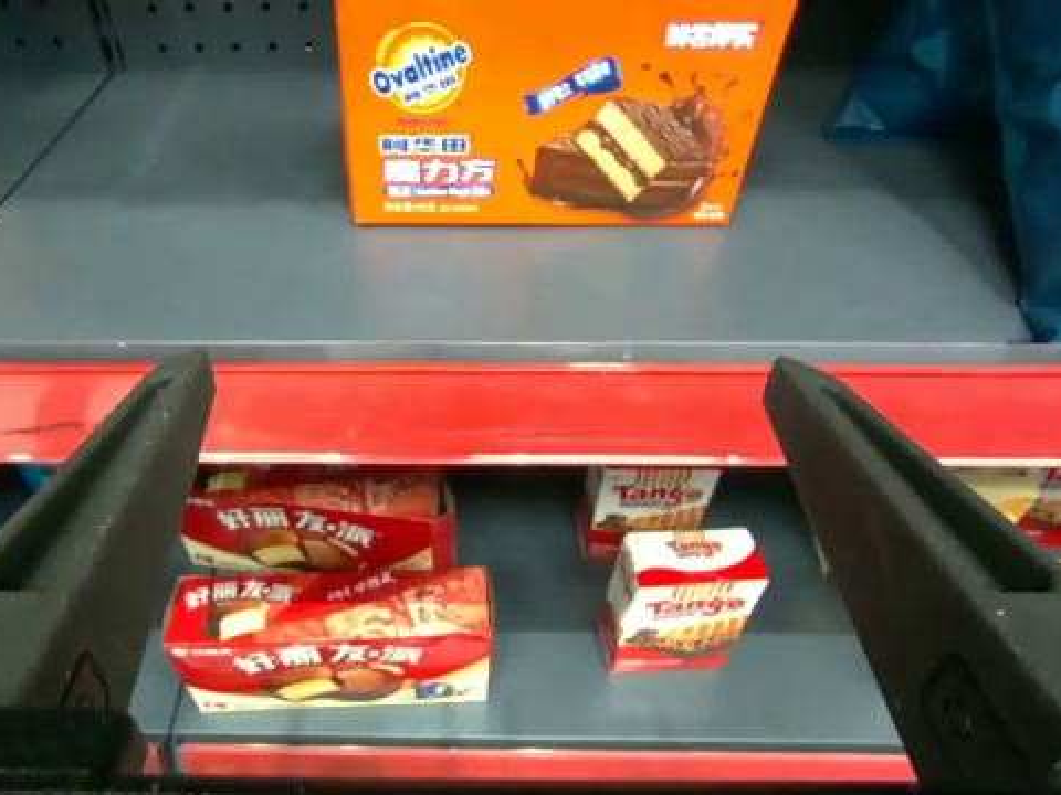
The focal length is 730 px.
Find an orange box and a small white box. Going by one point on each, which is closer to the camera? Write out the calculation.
Orange box: pixel (562, 111), depth: about 30.3 cm
Small white box: pixel (686, 597), depth: about 53.4 cm
Depths: 30.3 < 53.4
Closer: orange box
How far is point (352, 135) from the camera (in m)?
0.314
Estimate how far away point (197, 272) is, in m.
0.324
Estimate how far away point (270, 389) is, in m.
0.283
